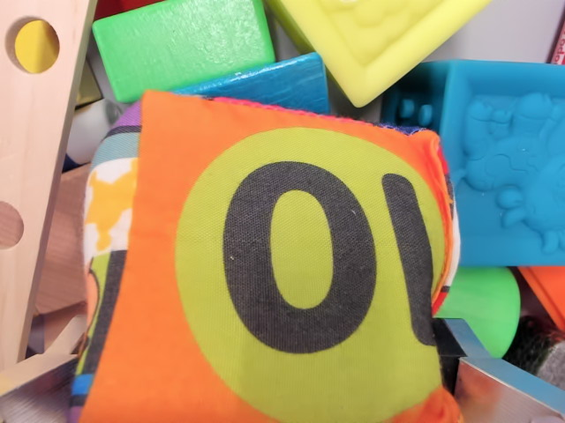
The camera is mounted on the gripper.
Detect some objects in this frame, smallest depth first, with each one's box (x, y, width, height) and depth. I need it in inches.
blue rubber block: [175, 53, 154, 61], 4.3 in
yellow rubber block: [265, 0, 226, 107], 4.5 in
green wooden block: [93, 0, 182, 102], 4.7 in
wooden plank with holes: [0, 0, 96, 369], 4.7 in
blue rubber block: [383, 61, 182, 205], 4.7 in
yellow rubber block: [15, 20, 44, 53], 5.4 in
green round toy: [435, 268, 86, 90], 6.0 in
yellow rubber block: [76, 62, 26, 45], 6.3 in

